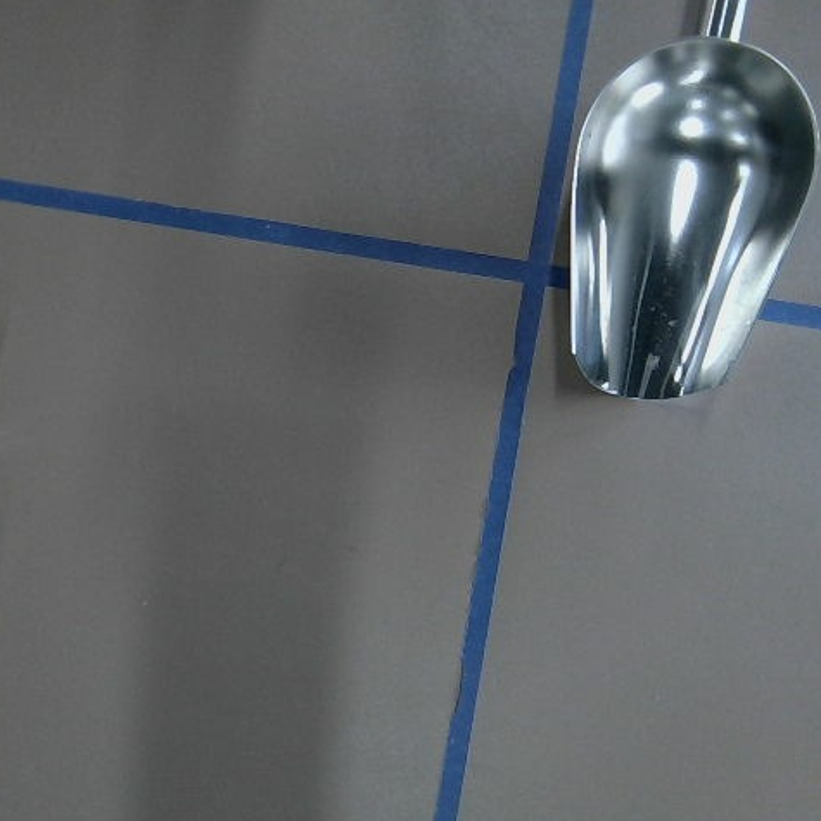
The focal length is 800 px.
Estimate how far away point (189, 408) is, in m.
0.37
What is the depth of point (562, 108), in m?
0.37
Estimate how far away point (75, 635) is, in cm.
36.5
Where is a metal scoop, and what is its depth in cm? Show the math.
Position in the image: (687, 211)
Edge pixels: (575, 161), (792, 236)
Apparent size = √((792 − 575)² + (236 − 161)²) = 230 px
True size ≈ 9.5 cm
Distance from the camera = focal length × true size / apparent size = 800 × 9.5 / 230 = 33.0 cm
